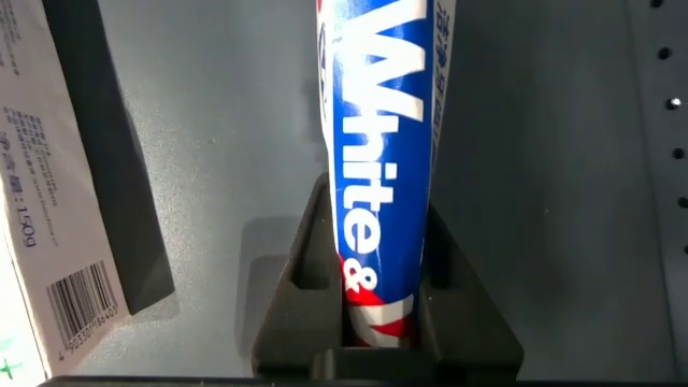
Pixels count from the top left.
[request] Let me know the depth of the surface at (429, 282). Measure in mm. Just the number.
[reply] 79
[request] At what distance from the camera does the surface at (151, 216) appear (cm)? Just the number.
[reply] 13.1
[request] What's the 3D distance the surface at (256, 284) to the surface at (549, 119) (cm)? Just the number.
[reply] 15.3
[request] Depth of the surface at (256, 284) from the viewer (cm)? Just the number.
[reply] 14.0
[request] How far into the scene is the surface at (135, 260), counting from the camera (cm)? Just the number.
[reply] 12.7
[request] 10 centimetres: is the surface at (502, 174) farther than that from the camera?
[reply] yes
